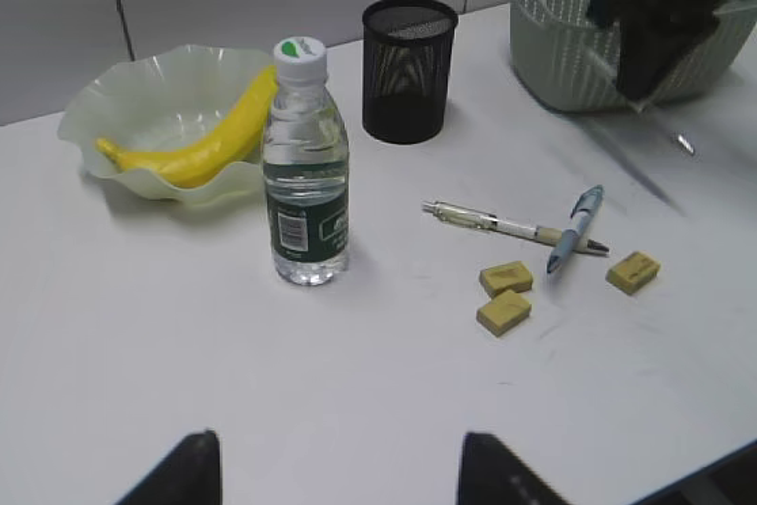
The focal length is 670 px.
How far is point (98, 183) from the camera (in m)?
0.586
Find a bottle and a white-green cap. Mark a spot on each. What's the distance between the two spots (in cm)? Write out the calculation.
Bottle: pixel (305, 155), depth ≈ 41.6 cm
White-green cap: pixel (300, 54), depth ≈ 38.4 cm
Offset in the image plane ≈ 5.0 cm
Depth offset = 41.6 - 38.4 = 3.2 cm
Straight-line distance = √(offset in the image plane² + depth offset²) = √(5.0² + 3.2²) = 5.9 cm
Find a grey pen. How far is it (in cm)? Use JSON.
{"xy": [451, 213], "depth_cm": 53.5}
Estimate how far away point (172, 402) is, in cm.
42.4
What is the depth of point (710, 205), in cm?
54.3
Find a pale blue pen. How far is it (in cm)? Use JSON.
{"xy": [589, 202], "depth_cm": 52.5}
